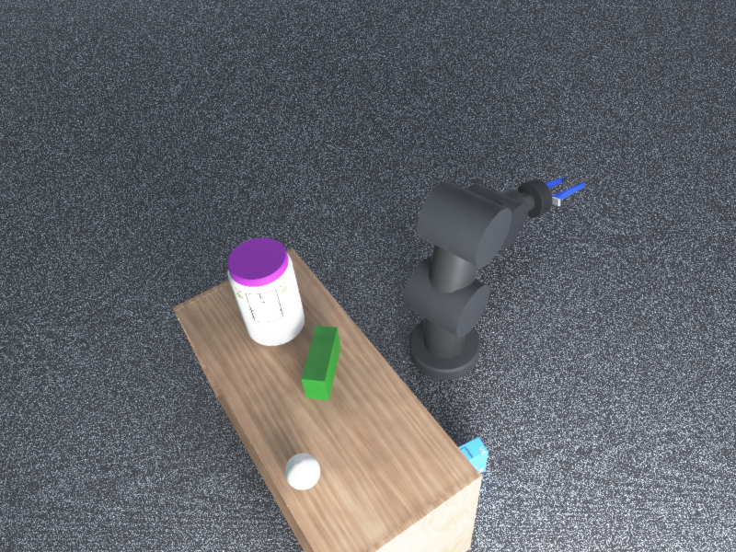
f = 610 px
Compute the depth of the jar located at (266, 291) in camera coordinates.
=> 81.6cm
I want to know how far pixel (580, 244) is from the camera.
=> 137.8cm
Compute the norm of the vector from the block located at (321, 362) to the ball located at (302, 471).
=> 15.0cm
